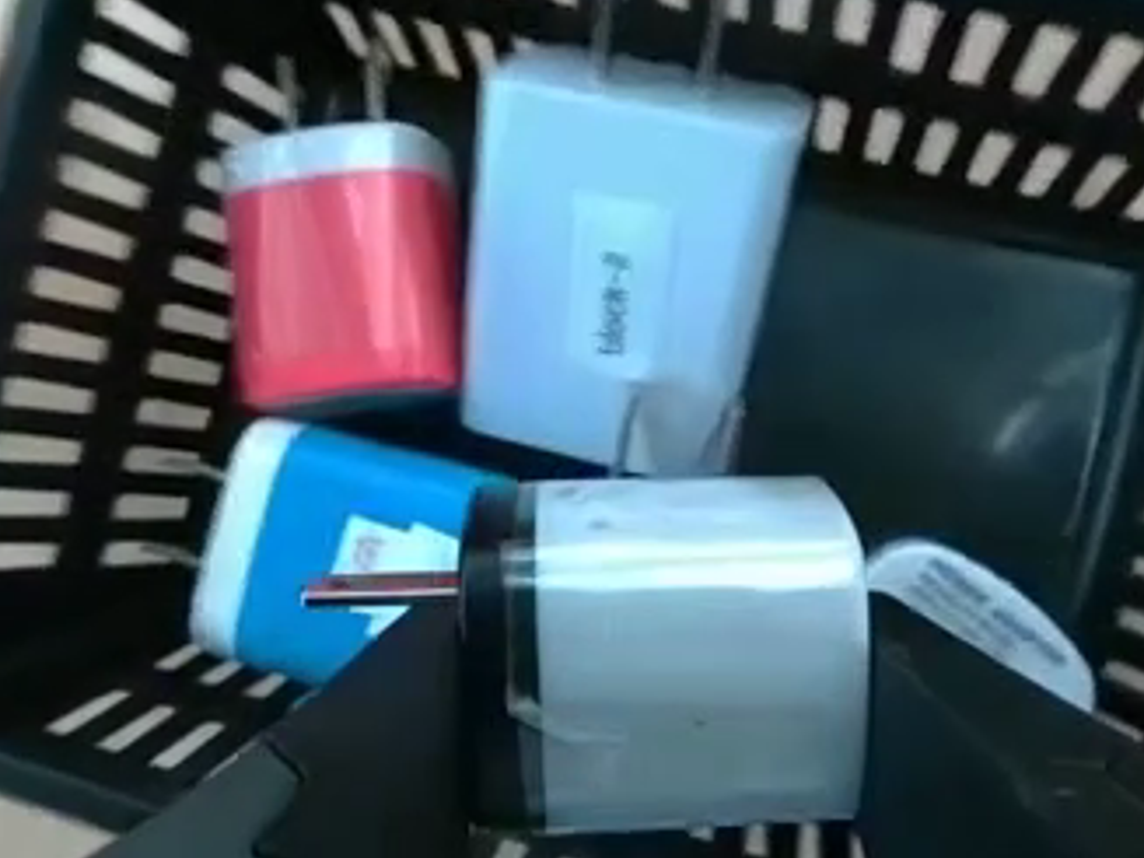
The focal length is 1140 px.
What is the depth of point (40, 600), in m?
0.14
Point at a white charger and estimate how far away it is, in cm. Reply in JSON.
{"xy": [634, 152], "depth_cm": 12.8}
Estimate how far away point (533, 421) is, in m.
0.14
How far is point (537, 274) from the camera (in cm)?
13.4
